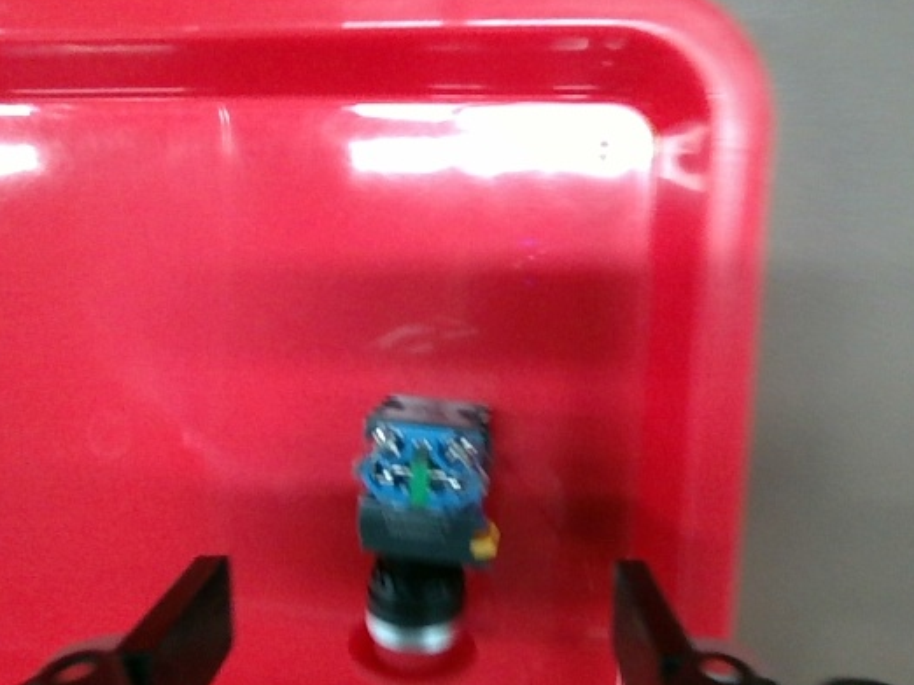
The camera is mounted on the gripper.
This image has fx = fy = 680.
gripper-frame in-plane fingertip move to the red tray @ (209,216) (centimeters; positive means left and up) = (+6.8, +9.0)
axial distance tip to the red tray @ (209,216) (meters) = 0.051
